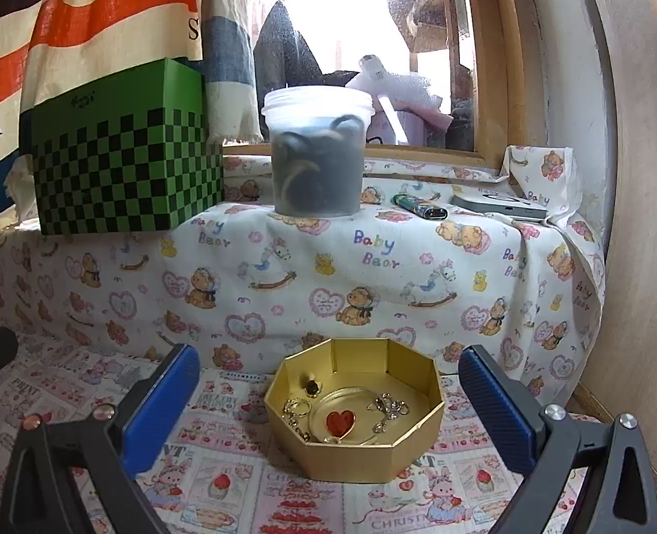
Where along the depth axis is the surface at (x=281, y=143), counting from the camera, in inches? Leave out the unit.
9

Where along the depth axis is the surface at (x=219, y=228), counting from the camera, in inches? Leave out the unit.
9

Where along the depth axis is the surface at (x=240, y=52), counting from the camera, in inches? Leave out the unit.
9

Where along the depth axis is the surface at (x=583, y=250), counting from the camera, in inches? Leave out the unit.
8

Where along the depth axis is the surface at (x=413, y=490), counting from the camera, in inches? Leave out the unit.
6

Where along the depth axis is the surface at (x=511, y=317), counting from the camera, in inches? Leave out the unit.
10

